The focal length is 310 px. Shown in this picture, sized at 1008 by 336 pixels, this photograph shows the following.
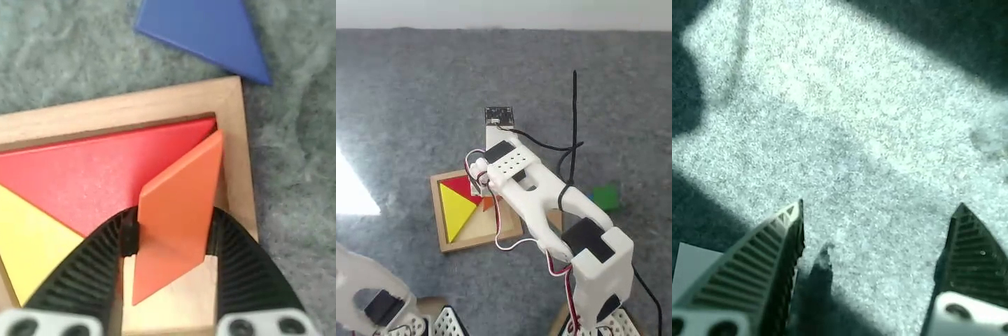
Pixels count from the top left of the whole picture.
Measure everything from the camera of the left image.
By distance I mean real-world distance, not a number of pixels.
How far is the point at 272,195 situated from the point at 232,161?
2.5cm

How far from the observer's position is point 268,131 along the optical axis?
4.42 inches

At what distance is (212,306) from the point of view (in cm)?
13.8

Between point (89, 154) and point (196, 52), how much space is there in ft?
0.17

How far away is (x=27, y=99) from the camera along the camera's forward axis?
124mm

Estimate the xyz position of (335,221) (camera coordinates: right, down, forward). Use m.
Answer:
(0.066, 0.021, 0.120)

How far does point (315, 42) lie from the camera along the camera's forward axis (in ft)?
0.33

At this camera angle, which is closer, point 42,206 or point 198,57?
point 198,57

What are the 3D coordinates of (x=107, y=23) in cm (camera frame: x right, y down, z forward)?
(-2.0, -5.0, 11.0)

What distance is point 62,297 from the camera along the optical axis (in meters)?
0.08

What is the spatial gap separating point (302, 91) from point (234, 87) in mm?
25

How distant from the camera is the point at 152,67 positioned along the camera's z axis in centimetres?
11.3

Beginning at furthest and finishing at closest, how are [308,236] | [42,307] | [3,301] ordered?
[3,301] > [308,236] > [42,307]

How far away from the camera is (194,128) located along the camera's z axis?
0.11 metres

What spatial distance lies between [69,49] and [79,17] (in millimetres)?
12

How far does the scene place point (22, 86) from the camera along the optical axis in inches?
4.83

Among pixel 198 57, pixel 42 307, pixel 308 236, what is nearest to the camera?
pixel 42 307

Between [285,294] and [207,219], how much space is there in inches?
1.31

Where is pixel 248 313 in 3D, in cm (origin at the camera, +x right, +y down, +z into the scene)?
(2.0, 3.5, 7.6)

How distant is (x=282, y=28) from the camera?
10.2 centimetres

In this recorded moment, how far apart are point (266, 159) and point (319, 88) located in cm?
3.0

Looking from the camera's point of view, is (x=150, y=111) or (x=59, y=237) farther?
(x=59, y=237)
